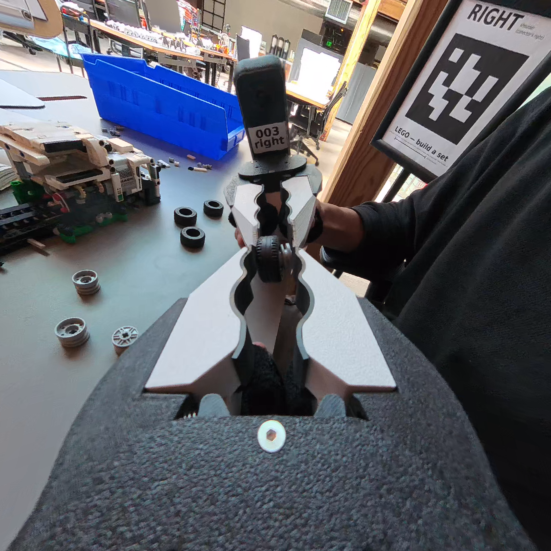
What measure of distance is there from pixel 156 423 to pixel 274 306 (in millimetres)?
210

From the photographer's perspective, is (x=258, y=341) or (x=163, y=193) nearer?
(x=258, y=341)

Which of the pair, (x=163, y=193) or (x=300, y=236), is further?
(x=163, y=193)

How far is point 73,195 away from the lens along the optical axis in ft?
0.76

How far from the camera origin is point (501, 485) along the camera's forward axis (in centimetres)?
17.1

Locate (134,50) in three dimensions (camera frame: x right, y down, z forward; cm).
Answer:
(-176.5, -280.9, 289.2)

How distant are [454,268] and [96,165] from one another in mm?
409

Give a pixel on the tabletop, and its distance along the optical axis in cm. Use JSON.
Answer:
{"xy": [140, 268], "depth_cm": 24.7}

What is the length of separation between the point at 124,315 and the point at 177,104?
1.479 ft

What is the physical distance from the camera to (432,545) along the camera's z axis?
0.04 metres

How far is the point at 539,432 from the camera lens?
163 mm

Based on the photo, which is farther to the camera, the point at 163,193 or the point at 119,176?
the point at 163,193

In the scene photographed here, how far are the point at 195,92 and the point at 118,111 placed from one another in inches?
8.44

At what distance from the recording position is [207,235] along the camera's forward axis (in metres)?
0.32

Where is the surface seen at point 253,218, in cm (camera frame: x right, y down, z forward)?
(-1.7, -4.3, 17.6)

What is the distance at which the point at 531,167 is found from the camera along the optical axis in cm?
22.5

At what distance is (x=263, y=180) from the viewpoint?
232 millimetres

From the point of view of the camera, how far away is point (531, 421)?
168mm
